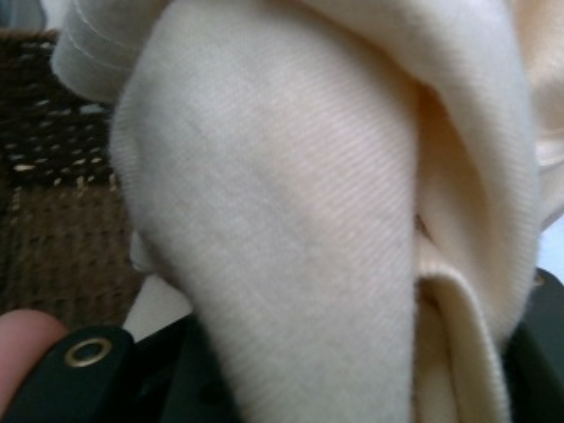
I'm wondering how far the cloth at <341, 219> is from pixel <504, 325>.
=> about 3.6 cm
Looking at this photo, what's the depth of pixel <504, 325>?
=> about 6.2 cm
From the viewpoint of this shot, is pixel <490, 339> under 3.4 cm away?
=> no
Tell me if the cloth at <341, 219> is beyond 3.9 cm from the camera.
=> yes
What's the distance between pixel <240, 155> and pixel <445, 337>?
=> about 4.7 cm
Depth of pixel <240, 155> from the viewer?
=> about 5.5 cm
